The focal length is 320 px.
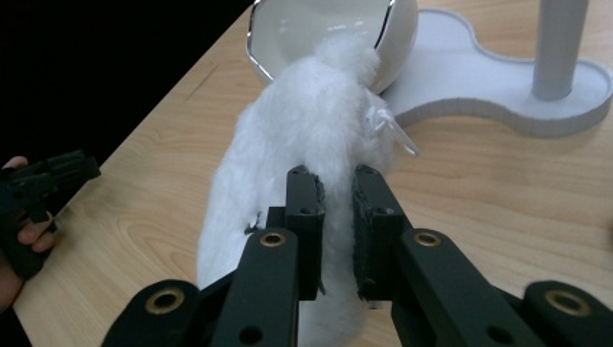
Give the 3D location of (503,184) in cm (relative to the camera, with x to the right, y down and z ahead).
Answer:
(11.9, 0.7, 18.8)

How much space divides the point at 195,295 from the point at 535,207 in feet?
0.62

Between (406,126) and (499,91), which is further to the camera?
(406,126)

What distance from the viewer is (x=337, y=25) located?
0.28m

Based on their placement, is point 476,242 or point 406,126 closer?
point 476,242

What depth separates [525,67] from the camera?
0.718 ft

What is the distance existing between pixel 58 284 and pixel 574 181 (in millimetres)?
447

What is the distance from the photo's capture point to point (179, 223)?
298mm

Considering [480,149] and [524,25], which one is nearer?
[480,149]

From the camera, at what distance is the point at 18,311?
324mm

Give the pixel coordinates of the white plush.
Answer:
(304, 136)

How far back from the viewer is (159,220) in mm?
315

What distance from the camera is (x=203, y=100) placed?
1.453ft

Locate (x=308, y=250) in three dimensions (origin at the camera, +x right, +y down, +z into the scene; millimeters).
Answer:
(1, 19, 77)

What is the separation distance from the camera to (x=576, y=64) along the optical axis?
181 mm

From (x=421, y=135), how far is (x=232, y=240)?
0.18m

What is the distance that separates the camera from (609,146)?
0.18 meters
